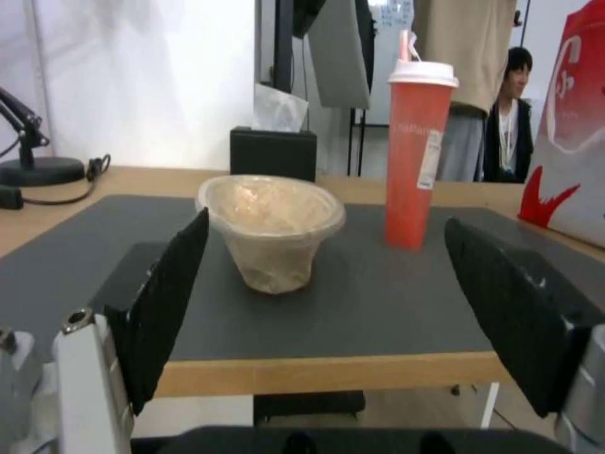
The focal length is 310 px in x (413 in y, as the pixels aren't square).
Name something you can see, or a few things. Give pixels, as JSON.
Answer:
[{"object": "beige bowl", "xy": [271, 229]}]

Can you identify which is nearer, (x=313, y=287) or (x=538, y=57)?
(x=313, y=287)

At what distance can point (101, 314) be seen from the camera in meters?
0.076

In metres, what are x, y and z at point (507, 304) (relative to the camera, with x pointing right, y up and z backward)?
(0.062, -0.018, -0.092)

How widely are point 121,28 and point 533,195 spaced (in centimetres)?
97.3

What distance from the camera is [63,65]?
30.32 inches

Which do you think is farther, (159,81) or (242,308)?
(159,81)

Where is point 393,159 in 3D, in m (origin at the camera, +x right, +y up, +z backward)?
(0.127, 0.070, -0.422)

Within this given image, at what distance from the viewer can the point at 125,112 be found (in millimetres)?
804

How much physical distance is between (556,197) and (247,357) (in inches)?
22.72

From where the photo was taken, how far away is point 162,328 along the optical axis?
94 millimetres

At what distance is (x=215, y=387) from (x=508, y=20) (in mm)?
1460

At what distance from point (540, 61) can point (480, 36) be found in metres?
2.555

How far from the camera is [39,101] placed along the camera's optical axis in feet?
2.484

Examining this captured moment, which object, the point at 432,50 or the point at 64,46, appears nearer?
the point at 64,46

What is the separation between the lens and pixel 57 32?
0.755m

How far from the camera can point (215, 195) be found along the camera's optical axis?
36.2 centimetres

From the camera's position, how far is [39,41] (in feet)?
2.458
